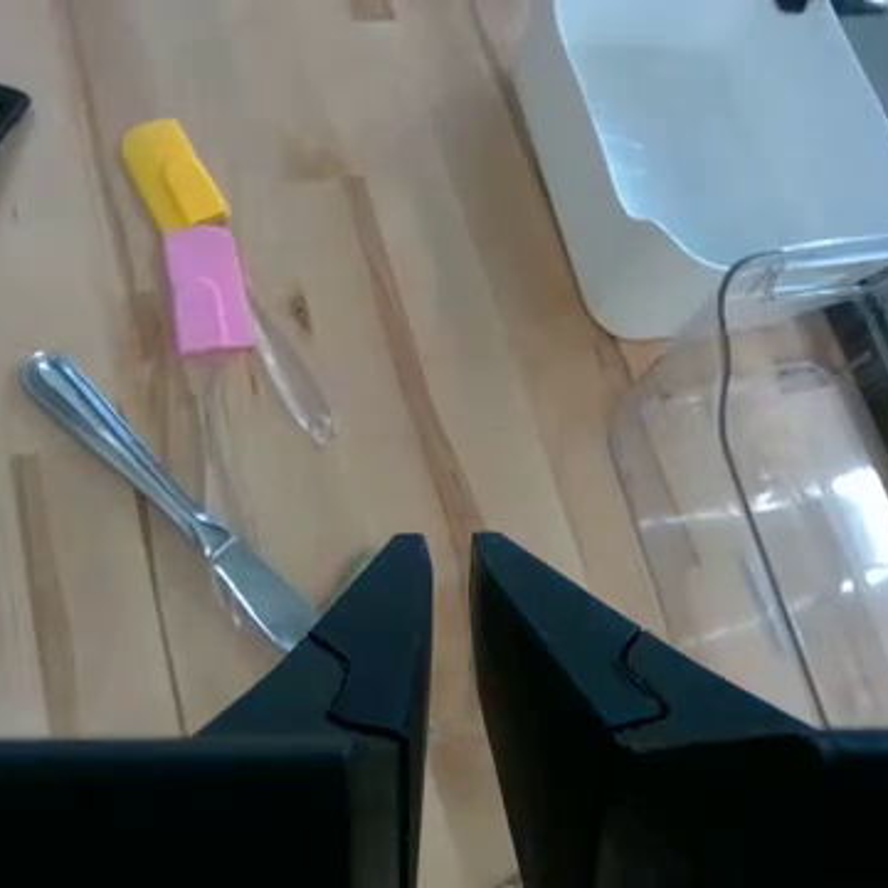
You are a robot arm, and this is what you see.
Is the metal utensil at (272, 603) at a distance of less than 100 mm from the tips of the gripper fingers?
no
